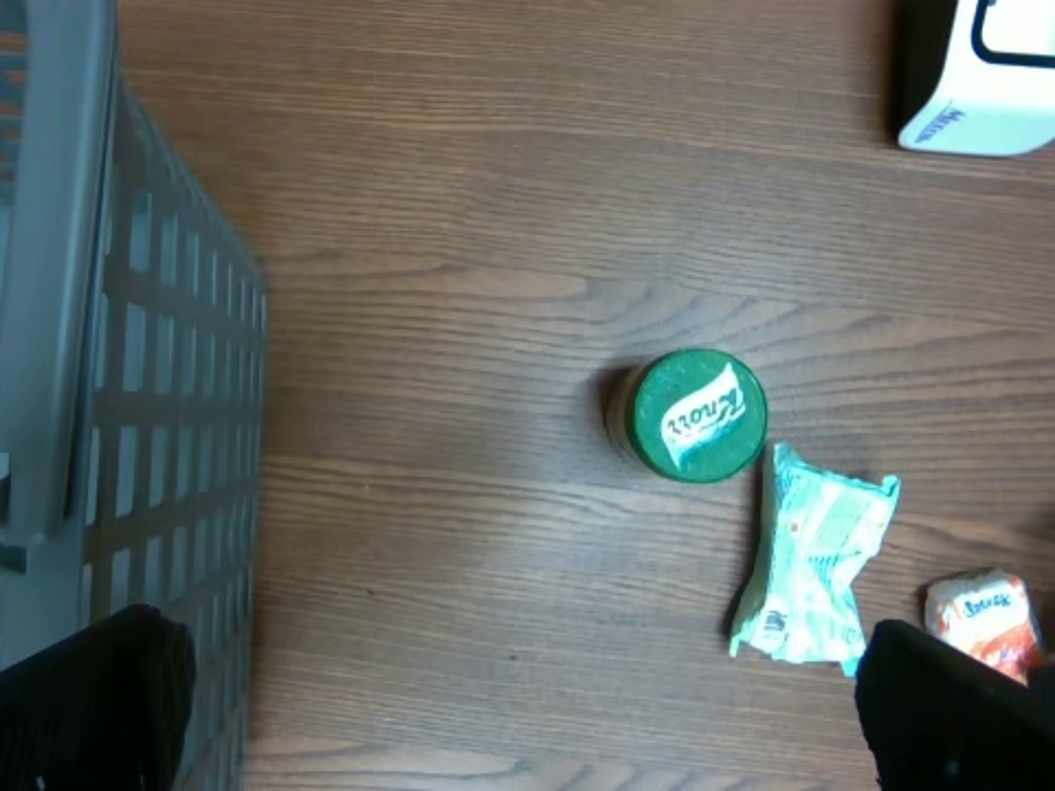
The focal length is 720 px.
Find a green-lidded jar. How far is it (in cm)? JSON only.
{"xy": [686, 409], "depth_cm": 33.6}
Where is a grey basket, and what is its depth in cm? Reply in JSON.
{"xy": [38, 293], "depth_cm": 14.8}
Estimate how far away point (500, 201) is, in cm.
42.8
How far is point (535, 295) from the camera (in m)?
0.426
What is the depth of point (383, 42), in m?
0.430
